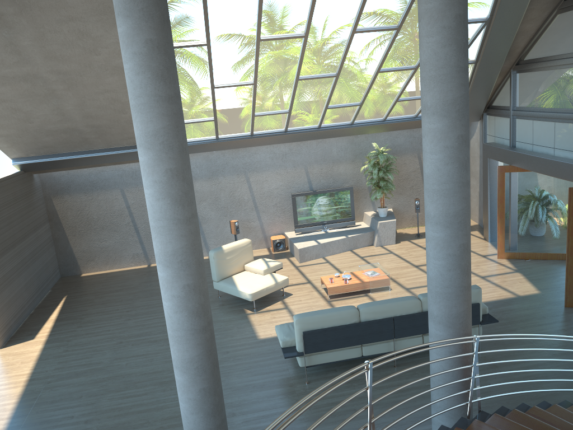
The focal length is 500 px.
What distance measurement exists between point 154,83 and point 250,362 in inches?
193

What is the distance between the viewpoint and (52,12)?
648 centimetres

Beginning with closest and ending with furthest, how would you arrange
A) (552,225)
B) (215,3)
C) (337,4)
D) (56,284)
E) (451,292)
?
(451,292) < (215,3) < (337,4) < (552,225) < (56,284)

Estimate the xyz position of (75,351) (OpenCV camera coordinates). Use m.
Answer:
(-3.48, 2.25, 8.21)

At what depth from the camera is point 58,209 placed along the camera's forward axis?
1182 cm

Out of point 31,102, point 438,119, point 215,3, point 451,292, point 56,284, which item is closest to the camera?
point 438,119

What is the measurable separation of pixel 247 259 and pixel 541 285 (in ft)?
18.1

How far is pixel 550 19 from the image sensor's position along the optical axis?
8.46 meters

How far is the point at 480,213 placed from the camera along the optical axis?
12.8m

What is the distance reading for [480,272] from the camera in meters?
9.84

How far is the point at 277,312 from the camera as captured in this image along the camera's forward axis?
8938mm

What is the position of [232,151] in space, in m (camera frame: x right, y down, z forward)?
(-1.33, -1.56, 12.19)

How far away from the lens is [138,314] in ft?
30.9

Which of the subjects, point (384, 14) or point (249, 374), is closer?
point (249, 374)

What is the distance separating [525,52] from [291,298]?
21.1 ft

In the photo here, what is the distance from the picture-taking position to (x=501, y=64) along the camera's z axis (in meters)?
9.58

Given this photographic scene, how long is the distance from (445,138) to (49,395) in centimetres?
631

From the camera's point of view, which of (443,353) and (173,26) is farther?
(173,26)

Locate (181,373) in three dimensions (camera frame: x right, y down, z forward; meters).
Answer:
(-0.87, 1.31, 4.11)

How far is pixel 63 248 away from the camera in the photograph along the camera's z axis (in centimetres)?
1203

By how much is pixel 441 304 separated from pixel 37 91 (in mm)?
7202

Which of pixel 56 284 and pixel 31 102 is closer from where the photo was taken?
pixel 31 102

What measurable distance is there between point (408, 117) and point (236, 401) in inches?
301
